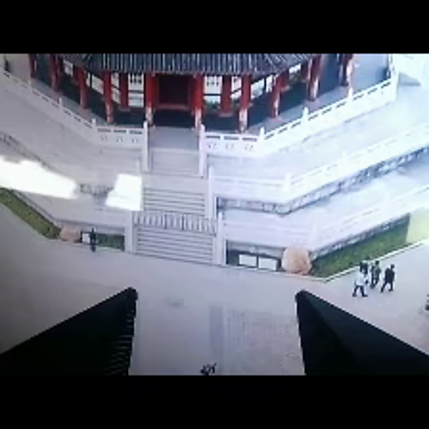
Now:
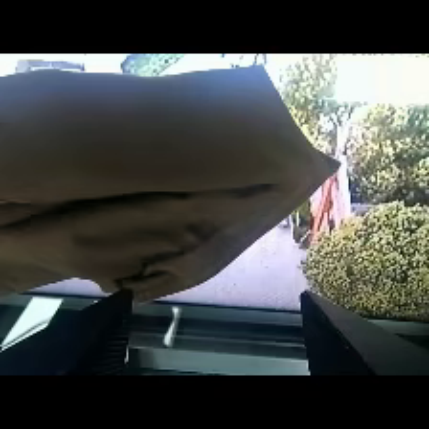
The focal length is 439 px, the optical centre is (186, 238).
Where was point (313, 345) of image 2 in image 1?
on the gripper
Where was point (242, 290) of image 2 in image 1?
out of view
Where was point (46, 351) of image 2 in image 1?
on the gripper
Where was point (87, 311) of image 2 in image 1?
on the gripper
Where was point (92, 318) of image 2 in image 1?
on the gripper
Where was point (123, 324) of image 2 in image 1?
on the gripper
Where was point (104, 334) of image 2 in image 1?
on the gripper
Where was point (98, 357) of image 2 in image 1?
on the gripper
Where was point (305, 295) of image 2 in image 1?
on the gripper
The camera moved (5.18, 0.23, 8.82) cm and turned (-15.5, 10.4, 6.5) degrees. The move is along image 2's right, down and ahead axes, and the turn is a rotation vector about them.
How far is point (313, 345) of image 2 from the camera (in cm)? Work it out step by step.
Same point in image 1: it moves with the camera, so can't triangulate
Depth by eye ~ 15.2 cm
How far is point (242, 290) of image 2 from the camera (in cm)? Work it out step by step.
Same point in image 1: out of view, so can't triangulate
Depth by eye ~ 33.6 cm
